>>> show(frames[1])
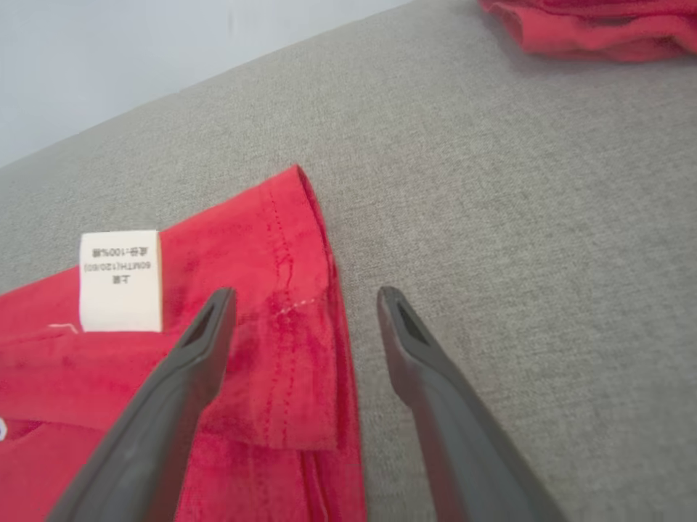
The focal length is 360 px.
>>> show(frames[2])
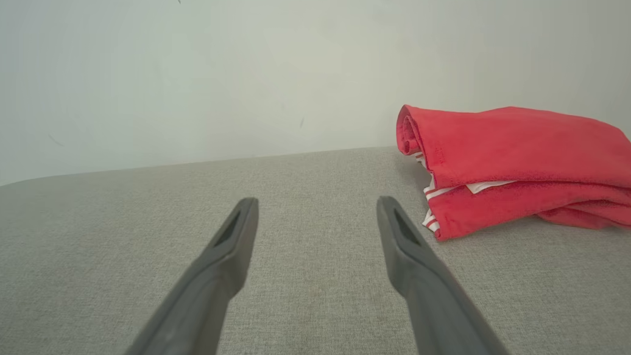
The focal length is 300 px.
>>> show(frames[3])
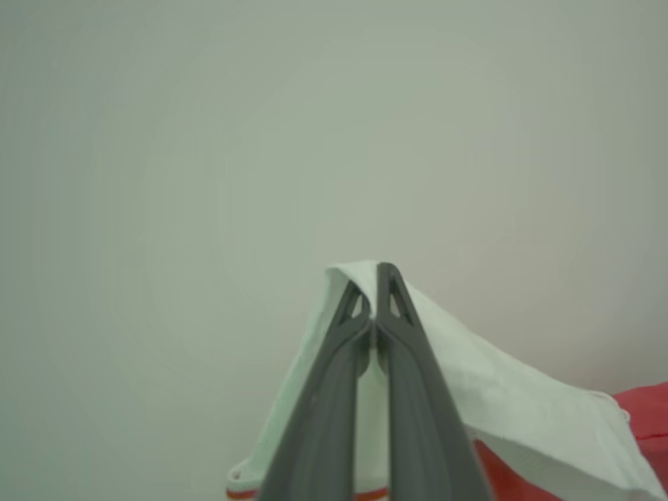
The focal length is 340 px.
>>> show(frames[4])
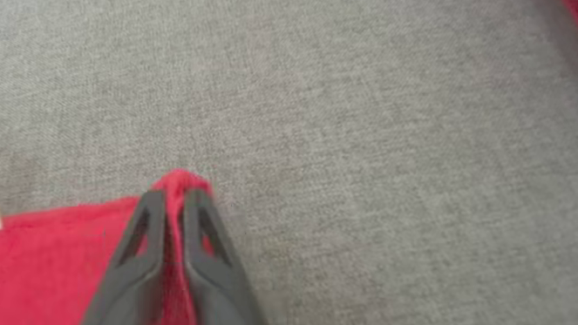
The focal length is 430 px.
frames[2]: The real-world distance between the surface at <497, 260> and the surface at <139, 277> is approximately 268 mm.
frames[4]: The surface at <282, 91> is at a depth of 106 mm.
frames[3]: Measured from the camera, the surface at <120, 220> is 291 mm away.
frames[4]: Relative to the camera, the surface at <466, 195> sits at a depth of 98 mm.
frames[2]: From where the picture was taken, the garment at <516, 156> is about 235 mm away.
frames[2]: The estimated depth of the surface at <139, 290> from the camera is 217 mm.
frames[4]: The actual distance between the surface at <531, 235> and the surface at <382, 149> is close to 32 mm.
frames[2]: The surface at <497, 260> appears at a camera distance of 217 mm.
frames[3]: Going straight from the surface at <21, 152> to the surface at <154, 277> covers 138 mm.
